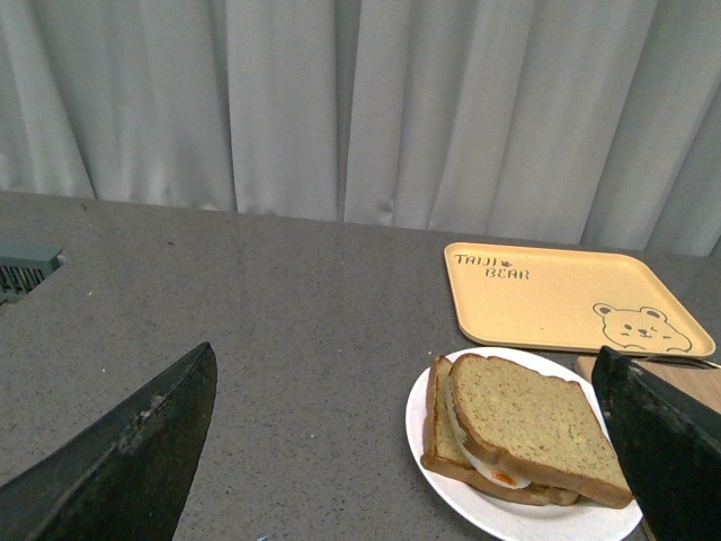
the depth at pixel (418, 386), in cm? around 41.5cm
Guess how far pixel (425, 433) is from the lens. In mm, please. around 370mm
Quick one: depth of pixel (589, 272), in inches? around 26.8in
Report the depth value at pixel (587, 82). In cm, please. around 60.5cm
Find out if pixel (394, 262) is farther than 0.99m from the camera no
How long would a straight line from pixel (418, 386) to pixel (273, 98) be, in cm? around 47.1cm
